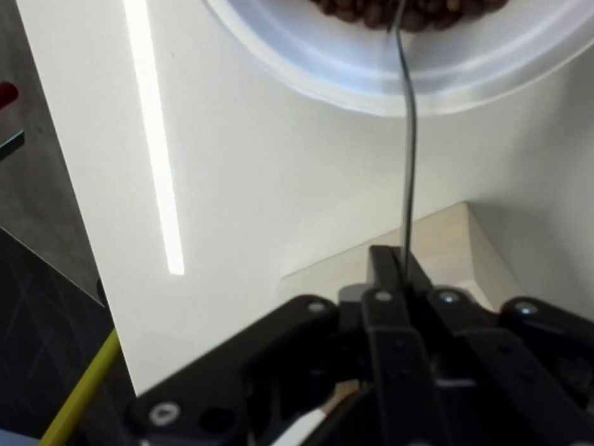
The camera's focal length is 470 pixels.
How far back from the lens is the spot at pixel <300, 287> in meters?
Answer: 0.287
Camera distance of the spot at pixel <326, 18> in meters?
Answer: 0.186
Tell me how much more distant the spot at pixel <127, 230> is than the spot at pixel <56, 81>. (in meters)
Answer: 0.056
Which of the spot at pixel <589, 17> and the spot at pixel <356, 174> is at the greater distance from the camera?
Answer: spot at pixel <356, 174>
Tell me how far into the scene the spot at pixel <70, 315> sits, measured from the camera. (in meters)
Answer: 2.015
